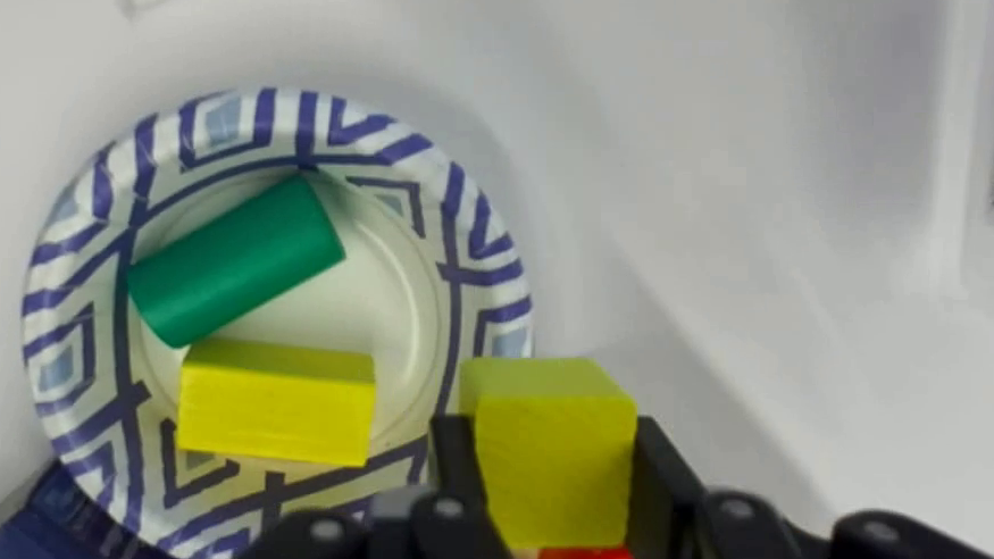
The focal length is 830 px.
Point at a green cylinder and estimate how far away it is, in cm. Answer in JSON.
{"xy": [235, 259], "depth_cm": 24.8}
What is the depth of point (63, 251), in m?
0.219
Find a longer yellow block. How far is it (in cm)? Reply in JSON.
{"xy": [275, 407], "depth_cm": 26.4}
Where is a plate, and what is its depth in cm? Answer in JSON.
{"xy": [357, 307], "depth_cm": 28.1}
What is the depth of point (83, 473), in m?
0.244
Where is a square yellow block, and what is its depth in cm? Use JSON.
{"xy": [553, 468], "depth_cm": 15.7}
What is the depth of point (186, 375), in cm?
25.9
